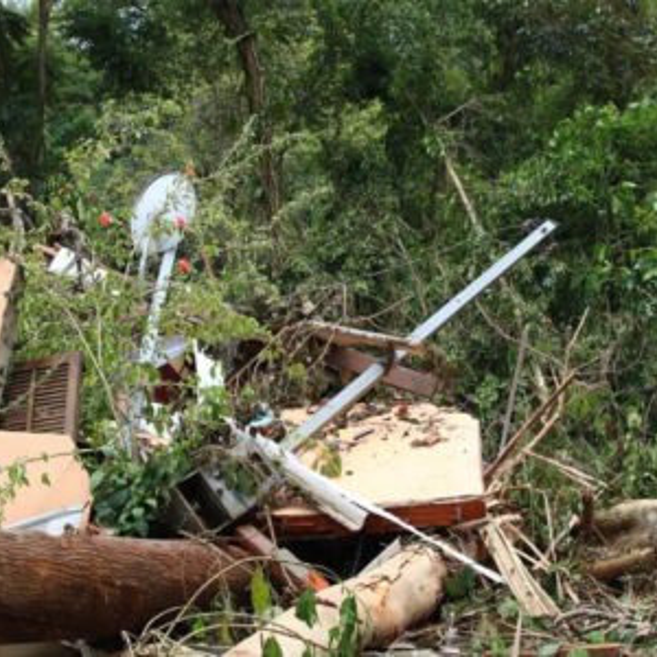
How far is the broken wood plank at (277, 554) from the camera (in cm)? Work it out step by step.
Endpoints: (236, 528), (323, 589)
True size ≈ 36.2 cm
Size in the image = √((323 − 236)² + (589 − 528)²) = 106 px
Focal length ≈ 1090 px
Depth = focal length × true size ÷ size in the image = 1090 × 36.2 ÷ 106 = 372.2 cm
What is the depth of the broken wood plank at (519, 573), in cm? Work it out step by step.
Endpoints: (487, 519), (551, 616)
True size ≈ 40.0 cm
Size in the image = √((551 − 487)² + (616 − 519)²) = 116 px
Depth = focal length × true size ÷ size in the image = 1090 × 40.0 ÷ 116 = 375.9 cm
